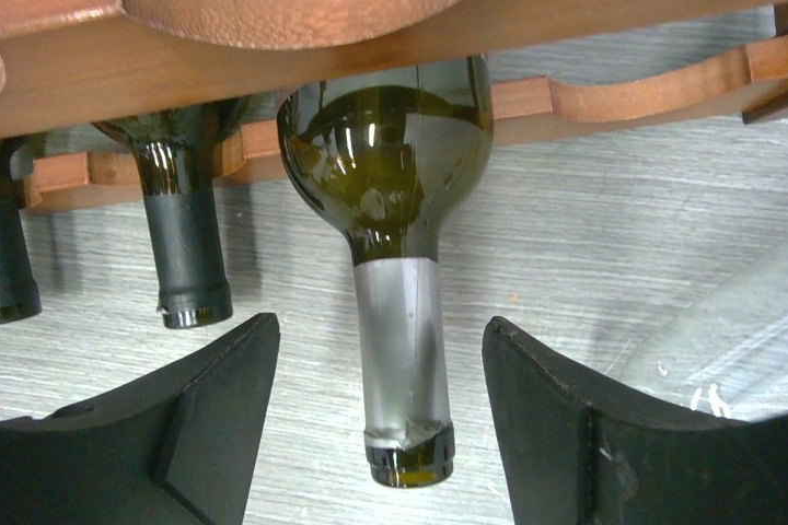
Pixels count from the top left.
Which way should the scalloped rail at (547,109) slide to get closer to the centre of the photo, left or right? left
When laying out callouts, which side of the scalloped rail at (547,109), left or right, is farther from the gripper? right
